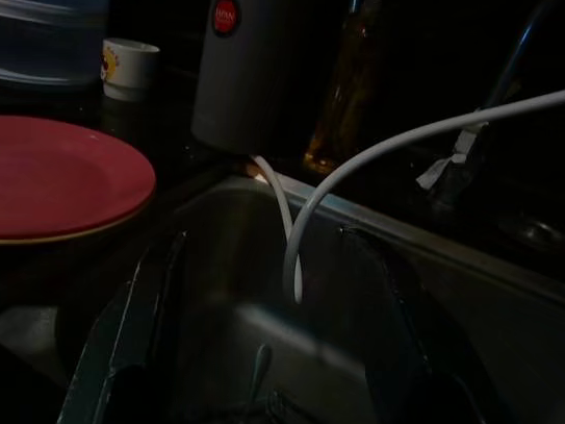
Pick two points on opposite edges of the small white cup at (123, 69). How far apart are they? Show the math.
Physical span ≈ 7.7 cm
Endpoints: (102, 65), (153, 75)
Span in the image = √((153 − 102)² + (75 − 65)²) = 52 px
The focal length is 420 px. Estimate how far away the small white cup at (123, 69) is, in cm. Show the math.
Depth = focal length × physical span / span in the image = 420 × 7.7 / 52 = 62.2 cm
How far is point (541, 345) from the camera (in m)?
0.45
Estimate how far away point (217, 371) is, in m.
0.51
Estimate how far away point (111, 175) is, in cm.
39.1
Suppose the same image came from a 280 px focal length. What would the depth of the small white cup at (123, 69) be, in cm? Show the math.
Depth = focal length × physical span / span in the image = 280 × 7.7 / 52 = 41.5 cm
